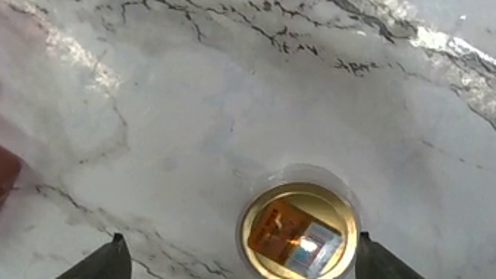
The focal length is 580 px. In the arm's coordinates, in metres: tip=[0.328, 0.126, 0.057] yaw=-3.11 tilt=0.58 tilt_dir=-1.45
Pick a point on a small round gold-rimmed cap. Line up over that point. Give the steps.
Small round gold-rimmed cap: pixel (298, 235)
Spot straight below the gripper: (251, 216)
Gap right in the image ≈ 0.015 m
Gap up in the image ≈ -0.006 m
Image right, in the arm's axes = (cos(yaw), sin(yaw)) = (cos(-3.11), sin(-3.11)) = (-1.000, -0.032)
Image up, in the arm's axes = (-sin(yaw), cos(yaw)) = (0.032, -1.000)
Move = gap right × image right + gap up × image up = 0.015 × (-1.000, -0.032) + (-0.006) × (0.032, -1.000) = (-0.015, 0.006) m
Goal = tip + move = (0.328, 0.126) + (-0.015, 0.006) = (0.313, 0.132) m
Distance to move = √((-0.015)² + 0.006²) = 0.016 m
Lined up already (within 0.02 m)? 0.016 < 0.02, so yes
